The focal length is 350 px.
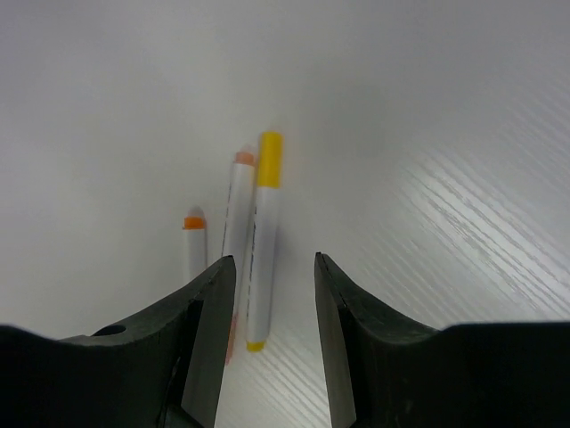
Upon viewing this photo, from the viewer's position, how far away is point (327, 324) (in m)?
0.097

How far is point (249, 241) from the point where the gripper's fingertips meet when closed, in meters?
0.058

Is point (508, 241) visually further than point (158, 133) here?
No

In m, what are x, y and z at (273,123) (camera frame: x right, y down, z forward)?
(-0.007, -0.053, 0.200)

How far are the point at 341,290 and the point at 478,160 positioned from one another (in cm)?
12.6

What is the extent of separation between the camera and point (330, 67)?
194 mm

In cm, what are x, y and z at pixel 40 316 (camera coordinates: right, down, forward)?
(-16.4, 6.6, 23.1)

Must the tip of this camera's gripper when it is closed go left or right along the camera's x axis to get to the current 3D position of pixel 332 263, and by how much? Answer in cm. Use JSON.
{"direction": "right", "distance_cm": 2.2}

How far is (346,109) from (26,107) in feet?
0.690

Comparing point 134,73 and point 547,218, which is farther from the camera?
point 134,73

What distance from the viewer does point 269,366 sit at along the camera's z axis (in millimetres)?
202

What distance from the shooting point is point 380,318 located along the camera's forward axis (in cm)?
8.0

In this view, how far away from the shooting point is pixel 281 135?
199 millimetres

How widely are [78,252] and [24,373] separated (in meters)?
0.219

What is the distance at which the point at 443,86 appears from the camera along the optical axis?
183mm

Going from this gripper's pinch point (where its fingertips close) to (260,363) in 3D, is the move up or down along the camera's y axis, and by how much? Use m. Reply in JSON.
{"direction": "down", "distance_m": 0.066}

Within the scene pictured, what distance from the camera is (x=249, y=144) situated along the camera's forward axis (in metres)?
0.203

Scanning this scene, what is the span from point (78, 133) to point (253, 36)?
0.417 feet

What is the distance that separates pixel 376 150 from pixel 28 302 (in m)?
0.244

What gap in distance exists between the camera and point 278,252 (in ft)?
0.658

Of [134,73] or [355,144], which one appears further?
[134,73]

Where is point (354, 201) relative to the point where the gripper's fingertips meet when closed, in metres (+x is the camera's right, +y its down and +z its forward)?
(0.042, -0.028, 0.043)

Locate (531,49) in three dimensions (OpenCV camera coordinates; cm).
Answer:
(12.3, -8.4, 17.5)

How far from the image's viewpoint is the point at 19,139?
233 mm

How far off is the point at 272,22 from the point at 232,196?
10.2cm
